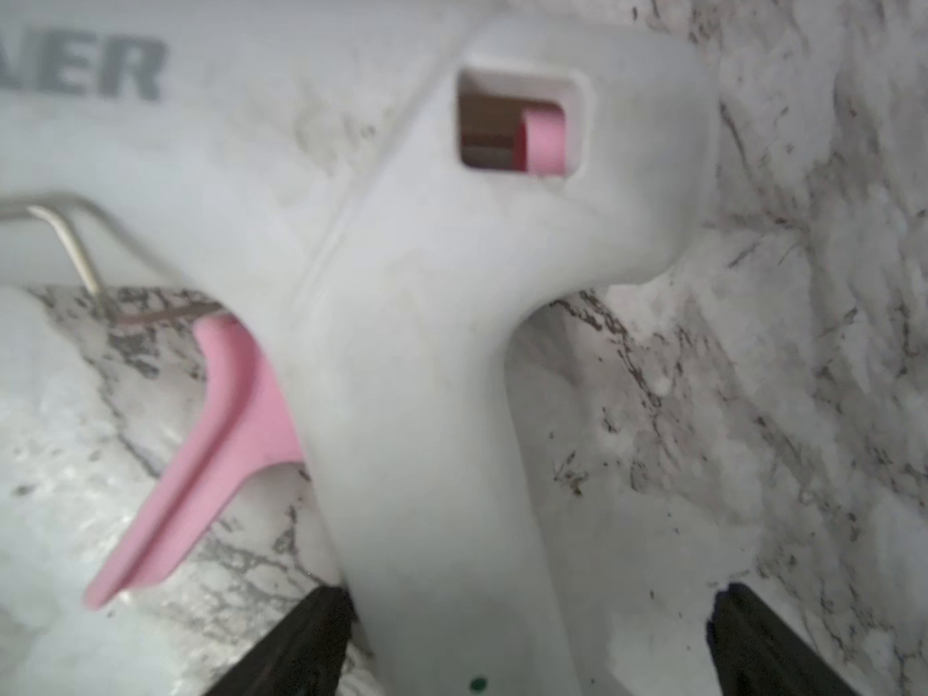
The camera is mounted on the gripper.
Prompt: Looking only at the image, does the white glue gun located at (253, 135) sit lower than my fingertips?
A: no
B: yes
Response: A

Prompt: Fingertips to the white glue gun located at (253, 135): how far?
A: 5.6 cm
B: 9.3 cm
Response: B

